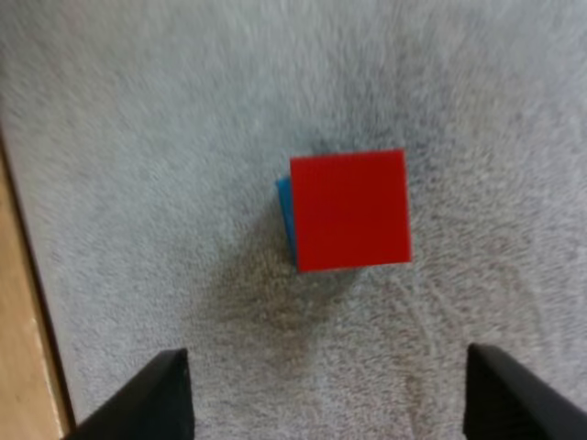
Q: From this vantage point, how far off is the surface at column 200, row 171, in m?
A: 0.257m
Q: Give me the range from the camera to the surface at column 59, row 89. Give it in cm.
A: 25.7cm
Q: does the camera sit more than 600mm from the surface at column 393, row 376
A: Nope
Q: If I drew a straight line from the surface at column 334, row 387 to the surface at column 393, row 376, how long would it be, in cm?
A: 2.7cm
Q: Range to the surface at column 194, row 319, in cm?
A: 26.1cm
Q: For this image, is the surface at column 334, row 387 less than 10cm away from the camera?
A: Nope
